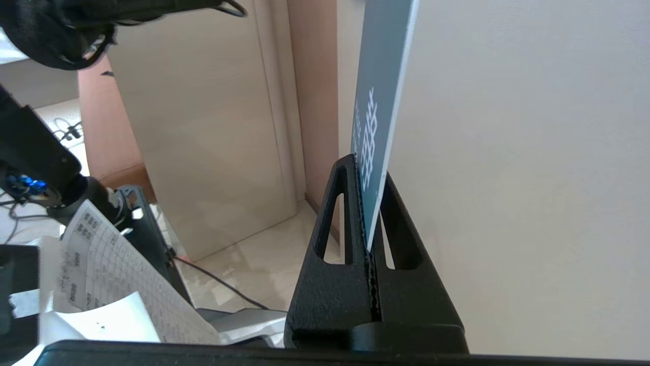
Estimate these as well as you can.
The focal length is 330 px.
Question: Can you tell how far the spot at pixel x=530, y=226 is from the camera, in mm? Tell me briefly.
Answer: About 379 millimetres from the camera.

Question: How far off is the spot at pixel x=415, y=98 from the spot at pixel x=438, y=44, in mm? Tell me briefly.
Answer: Roughly 87 millimetres in a straight line.

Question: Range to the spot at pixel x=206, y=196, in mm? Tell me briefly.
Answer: It's roughly 883 millimetres from the lens.

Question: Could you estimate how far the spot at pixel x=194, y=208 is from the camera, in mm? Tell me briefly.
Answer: 881 millimetres from the camera.

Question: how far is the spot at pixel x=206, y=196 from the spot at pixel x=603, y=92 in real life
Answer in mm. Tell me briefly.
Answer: Just about 839 millimetres.

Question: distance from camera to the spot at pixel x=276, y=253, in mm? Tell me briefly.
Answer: Roughly 1018 millimetres.

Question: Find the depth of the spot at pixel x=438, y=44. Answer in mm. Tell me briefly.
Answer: Roughly 381 millimetres from the viewpoint.

